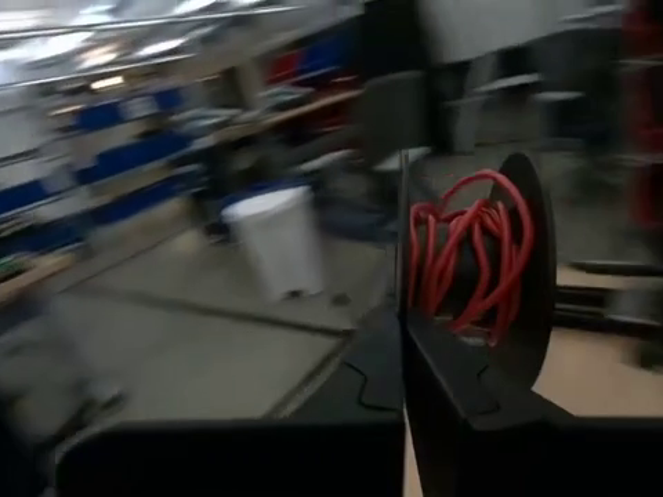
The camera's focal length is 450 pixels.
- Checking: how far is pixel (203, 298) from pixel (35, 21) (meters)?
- 3.38 metres.
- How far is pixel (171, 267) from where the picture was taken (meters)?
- 4.07 metres.
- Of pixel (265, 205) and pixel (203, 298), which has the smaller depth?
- Pixel (265, 205).
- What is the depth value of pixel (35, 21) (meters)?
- 4.43 metres.
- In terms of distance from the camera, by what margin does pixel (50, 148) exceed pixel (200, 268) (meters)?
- 0.63 metres.
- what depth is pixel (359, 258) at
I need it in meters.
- 2.99 metres.
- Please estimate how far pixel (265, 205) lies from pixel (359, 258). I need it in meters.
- 0.76 metres.
